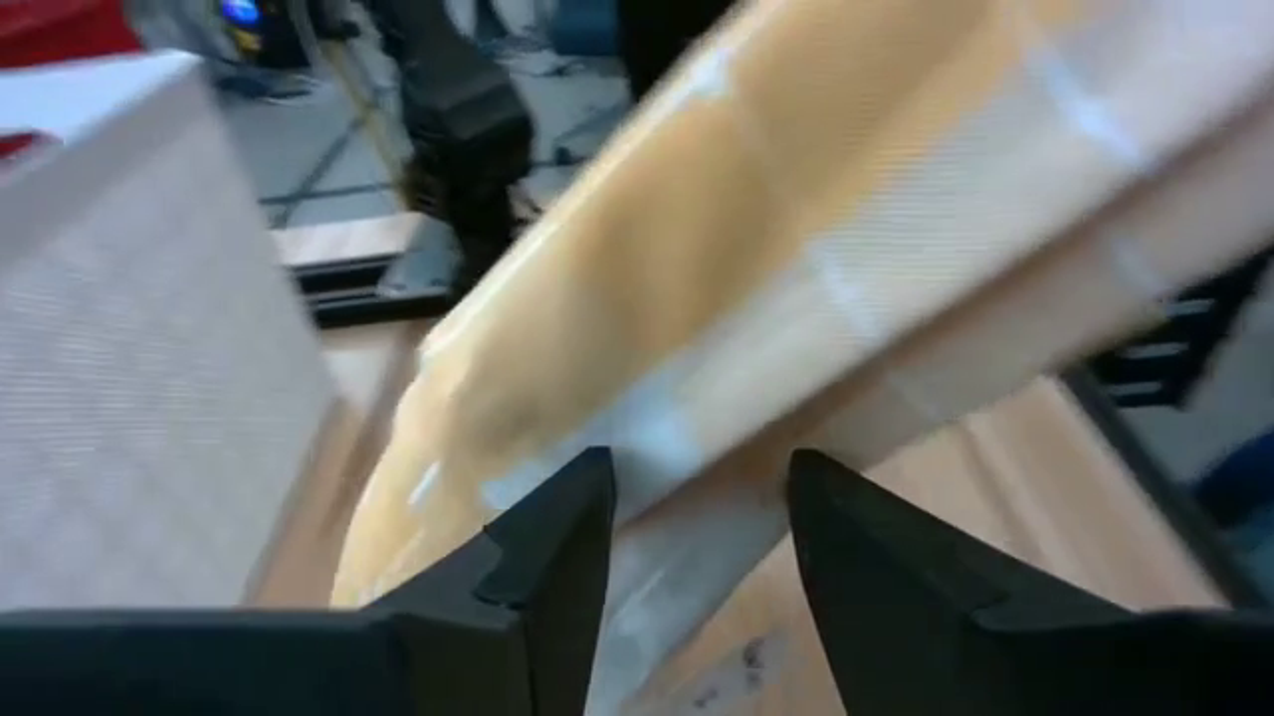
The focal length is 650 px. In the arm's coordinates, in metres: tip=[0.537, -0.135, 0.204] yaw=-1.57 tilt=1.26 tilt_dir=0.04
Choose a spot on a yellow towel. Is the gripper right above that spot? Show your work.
Yellow towel: pixel (797, 259)
Going straight down, the gripper lands at: (702, 476)
Error right in the picture ≈ 0.016 m
Error up in the picture ≈ 0.011 m
Picture right, in the arm's axes = (cos(yaw), sin(yaw)) = (cos(-1.57), sin(-1.57)) = (0.001, -1.000)
Picture up, in the arm's axes = (-sin(yaw), cos(yaw)) = (1.000, 0.001)
Move = error right × picture right + error up × picture up = 0.016 × (0.001, -1.000) + 0.011 × (1.000, 0.001) = (0.011, -0.016) m
New position = tip + move = (0.537, -0.135) + (0.011, -0.016) = (0.548, -0.151) m
Length of the move = √(0.011² + (-0.016)²) = 0.019 m
Lined up (within 0.02 m)? 0.019 < 0.02, so yes
